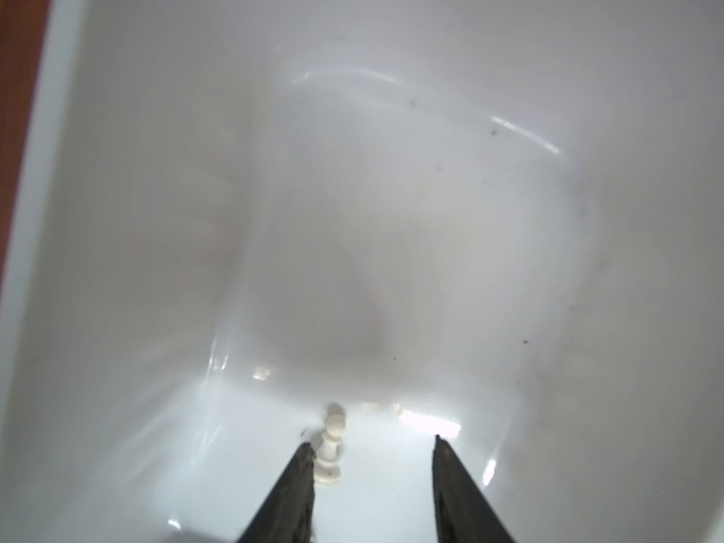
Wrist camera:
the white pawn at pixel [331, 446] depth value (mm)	133
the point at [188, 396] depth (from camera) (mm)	128
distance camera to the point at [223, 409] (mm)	133
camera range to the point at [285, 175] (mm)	124
